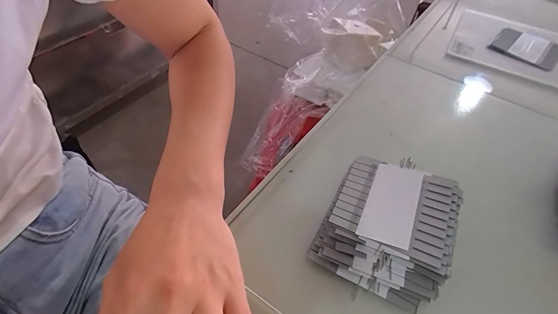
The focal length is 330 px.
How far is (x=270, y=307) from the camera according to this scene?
0.225m

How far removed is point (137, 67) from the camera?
1.450m

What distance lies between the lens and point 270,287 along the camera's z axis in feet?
0.794

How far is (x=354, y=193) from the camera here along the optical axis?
0.266 meters

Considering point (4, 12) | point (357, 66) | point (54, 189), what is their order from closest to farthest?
1. point (4, 12)
2. point (54, 189)
3. point (357, 66)

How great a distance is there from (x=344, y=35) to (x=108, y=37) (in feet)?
3.824

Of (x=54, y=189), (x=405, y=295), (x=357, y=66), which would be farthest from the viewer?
(x=357, y=66)

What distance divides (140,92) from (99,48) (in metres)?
0.263

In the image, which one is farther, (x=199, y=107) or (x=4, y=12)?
(x=199, y=107)

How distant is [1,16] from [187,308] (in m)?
0.195

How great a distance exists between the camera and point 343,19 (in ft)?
2.646

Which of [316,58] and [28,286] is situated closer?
[28,286]

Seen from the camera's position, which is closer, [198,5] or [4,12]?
[4,12]

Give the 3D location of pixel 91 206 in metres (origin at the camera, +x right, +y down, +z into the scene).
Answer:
(-0.212, 0.056, 0.367)

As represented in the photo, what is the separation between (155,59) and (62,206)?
130.9cm

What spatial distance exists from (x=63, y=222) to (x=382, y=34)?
0.790m

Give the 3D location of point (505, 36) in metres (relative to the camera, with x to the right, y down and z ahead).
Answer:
(0.359, -0.192, 0.537)

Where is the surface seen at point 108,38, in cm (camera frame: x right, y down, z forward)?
(-77.4, -53.4, 145.6)

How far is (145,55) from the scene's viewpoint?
1.464m

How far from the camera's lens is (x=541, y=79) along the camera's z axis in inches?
16.68

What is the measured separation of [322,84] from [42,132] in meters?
0.579

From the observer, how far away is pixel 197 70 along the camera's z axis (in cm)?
30.2

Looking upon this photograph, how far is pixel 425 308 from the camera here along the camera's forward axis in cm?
22.7
